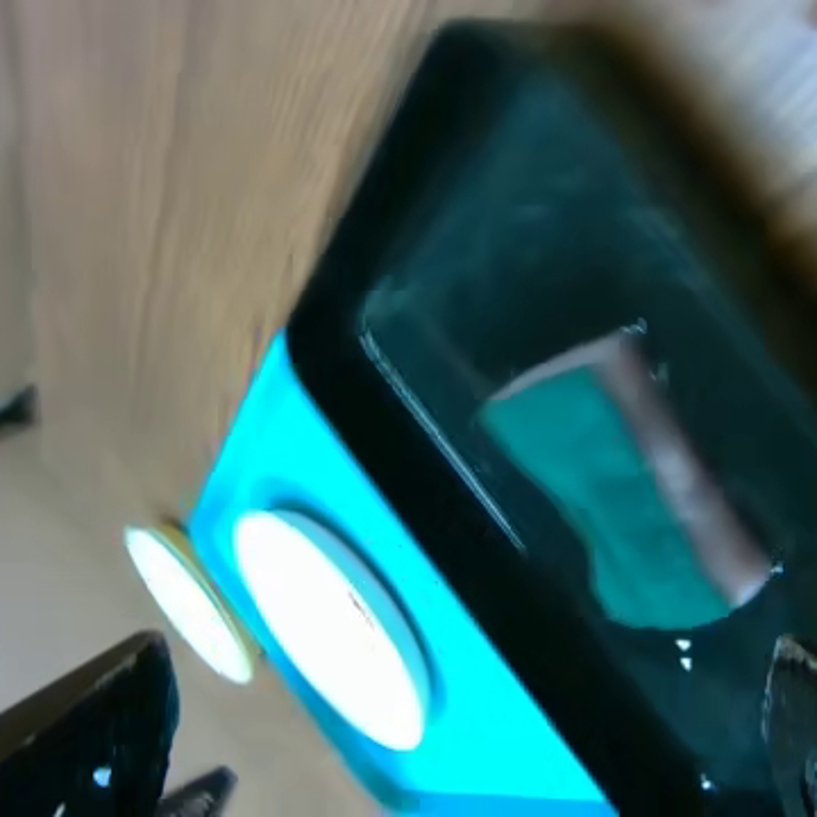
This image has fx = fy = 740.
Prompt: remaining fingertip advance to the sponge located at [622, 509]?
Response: That'd be 0.157 m.

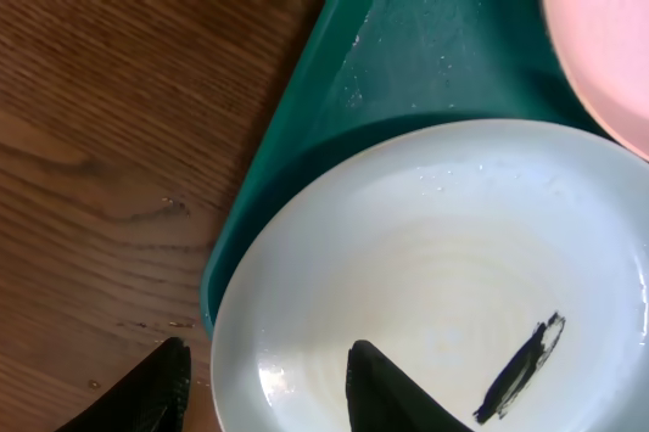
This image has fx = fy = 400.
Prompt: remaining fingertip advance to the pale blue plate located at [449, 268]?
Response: That'd be 0.060 m.

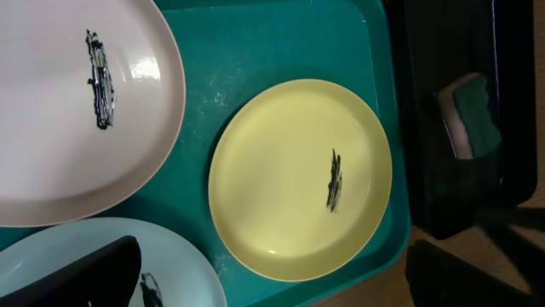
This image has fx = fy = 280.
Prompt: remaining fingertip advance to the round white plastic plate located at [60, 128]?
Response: That'd be 0.111 m.

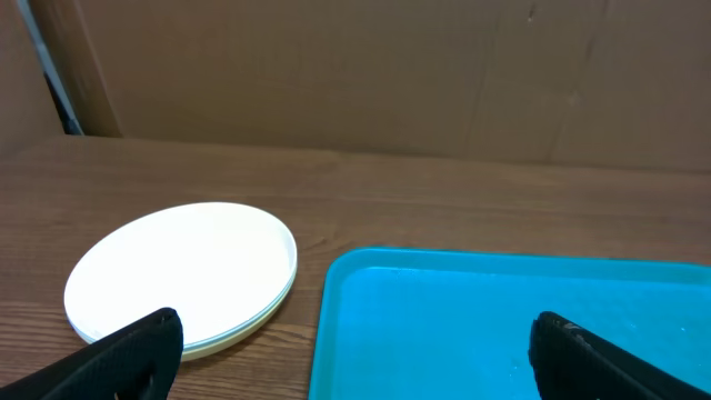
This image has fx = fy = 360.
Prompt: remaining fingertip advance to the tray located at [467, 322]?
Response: That'd be 0.160 m.

